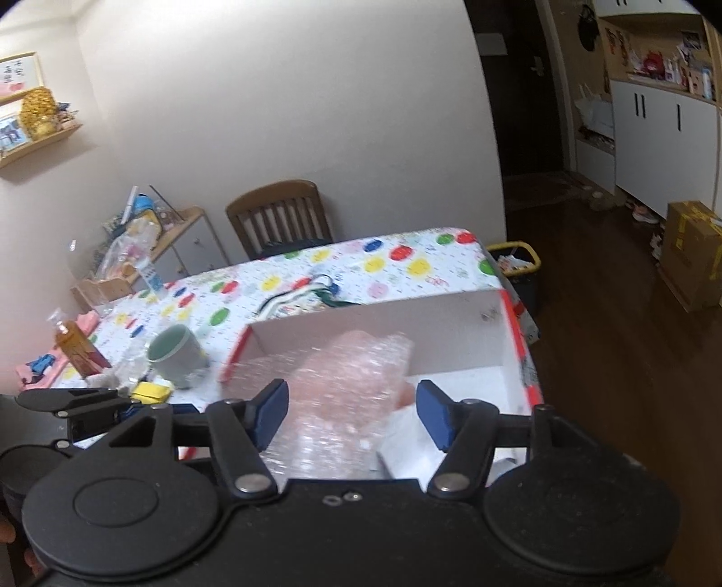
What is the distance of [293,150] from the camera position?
1227mm

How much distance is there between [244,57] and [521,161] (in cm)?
242.3

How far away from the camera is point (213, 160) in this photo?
1256mm

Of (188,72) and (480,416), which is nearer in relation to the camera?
(480,416)

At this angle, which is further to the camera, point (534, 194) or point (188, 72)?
point (534, 194)

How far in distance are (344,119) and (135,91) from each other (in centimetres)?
99.0

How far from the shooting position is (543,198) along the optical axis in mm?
2159

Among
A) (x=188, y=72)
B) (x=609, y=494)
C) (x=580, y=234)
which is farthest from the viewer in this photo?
(x=580, y=234)

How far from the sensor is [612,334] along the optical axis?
1.134 meters

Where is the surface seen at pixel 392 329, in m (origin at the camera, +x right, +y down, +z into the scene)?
(0.039, 0.022, 0.345)

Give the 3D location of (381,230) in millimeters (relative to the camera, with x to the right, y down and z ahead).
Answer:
(115, -332, 1413)

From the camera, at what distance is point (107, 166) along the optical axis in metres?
1.156

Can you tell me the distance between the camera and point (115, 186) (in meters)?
1.215

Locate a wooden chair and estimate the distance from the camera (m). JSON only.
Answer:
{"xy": [280, 217], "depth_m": 1.396}

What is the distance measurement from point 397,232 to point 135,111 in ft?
4.426

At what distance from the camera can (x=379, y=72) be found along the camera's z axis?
101.5cm

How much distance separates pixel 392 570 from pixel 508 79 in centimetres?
307.0

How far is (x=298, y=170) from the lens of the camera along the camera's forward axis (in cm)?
128.0
